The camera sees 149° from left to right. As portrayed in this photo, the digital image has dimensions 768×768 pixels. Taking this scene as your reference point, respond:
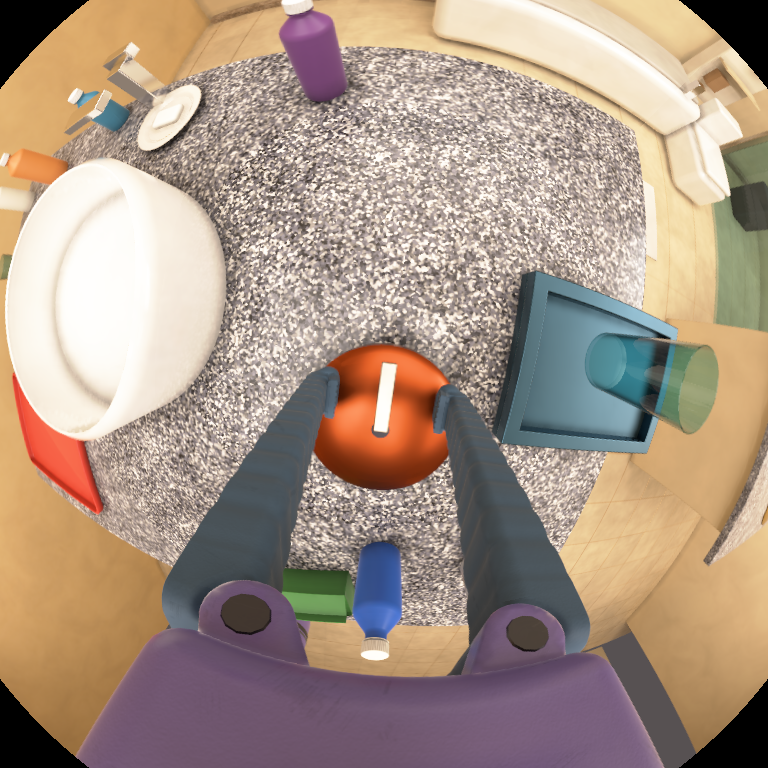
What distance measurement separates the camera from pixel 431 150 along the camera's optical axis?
0.891 feet

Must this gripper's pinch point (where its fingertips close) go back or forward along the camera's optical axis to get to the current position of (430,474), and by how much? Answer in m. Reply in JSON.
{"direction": "forward", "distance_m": 0.040}

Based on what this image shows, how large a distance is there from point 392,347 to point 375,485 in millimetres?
167

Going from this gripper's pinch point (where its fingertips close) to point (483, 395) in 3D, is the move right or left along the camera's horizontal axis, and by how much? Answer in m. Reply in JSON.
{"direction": "right", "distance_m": 0.118}

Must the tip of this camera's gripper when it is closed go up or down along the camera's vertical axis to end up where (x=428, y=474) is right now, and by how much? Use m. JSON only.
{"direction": "down", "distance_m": 0.094}

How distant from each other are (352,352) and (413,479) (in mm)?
166

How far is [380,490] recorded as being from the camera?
14.76 inches

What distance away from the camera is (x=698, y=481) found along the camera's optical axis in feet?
2.489

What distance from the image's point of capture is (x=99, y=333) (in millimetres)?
327

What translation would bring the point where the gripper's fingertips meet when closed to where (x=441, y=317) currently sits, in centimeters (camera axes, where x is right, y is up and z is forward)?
(6.2, 9.1, 1.8)

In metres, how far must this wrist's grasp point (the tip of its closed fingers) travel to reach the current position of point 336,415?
0.059

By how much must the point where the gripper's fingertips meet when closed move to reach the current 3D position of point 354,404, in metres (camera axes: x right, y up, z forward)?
(-0.034, -0.006, 0.007)

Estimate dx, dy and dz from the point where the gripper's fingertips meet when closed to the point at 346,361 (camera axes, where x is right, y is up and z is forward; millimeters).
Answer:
(-43, 39, 4)

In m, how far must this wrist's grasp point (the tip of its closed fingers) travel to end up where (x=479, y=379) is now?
0.118

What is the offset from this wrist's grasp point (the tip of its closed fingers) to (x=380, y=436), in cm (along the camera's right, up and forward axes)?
(-0.7, -4.2, 1.3)

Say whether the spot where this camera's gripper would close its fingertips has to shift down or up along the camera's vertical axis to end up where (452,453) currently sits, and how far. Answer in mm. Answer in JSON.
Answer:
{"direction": "down", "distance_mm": 32}

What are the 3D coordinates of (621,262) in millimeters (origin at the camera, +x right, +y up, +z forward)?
(336, 172, 291)

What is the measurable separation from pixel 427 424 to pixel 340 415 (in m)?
0.096

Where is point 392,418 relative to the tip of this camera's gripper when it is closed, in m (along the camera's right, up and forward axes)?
(0.006, -0.021, 0.007)

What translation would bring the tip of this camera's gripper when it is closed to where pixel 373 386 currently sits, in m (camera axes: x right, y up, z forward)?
(-0.014, 0.013, 0.003)
